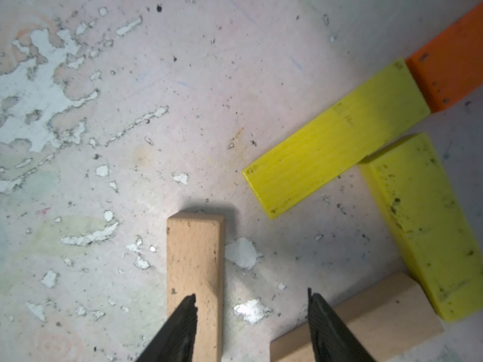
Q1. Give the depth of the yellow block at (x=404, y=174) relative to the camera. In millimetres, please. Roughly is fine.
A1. Depth: 98mm.

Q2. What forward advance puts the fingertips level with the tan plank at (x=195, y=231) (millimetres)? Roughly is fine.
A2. Around 24mm to go.

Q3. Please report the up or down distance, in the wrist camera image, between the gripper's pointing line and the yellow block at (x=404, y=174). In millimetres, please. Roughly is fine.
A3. Approximately 49mm up.

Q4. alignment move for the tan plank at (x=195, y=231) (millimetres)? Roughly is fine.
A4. That's 28mm left and 20mm up.

